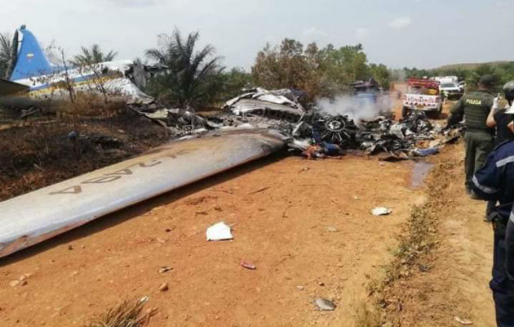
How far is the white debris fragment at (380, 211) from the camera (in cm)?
510.7
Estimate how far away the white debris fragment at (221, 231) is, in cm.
436.3
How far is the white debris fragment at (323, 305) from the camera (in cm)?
308.8
